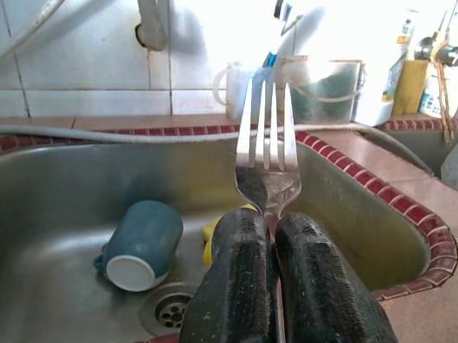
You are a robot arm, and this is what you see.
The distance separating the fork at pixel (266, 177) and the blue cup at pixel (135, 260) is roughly 29.2 centimeters.
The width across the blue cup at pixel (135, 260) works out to 7.4 centimeters.
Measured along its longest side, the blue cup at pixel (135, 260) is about 11.0 centimeters.
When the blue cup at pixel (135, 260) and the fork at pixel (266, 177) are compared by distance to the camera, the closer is the fork.
